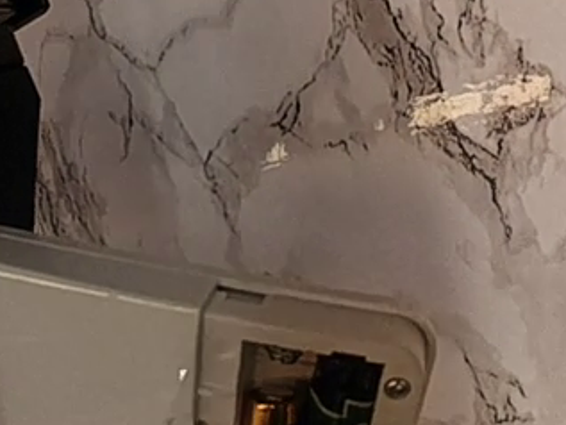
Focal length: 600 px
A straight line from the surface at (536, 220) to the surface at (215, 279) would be 111 mm long.
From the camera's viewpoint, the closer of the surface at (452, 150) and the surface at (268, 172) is the surface at (452, 150).
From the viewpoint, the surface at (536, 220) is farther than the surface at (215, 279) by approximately 71 mm.
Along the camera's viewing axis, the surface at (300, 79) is 191 mm out.
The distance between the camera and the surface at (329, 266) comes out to 200 mm.
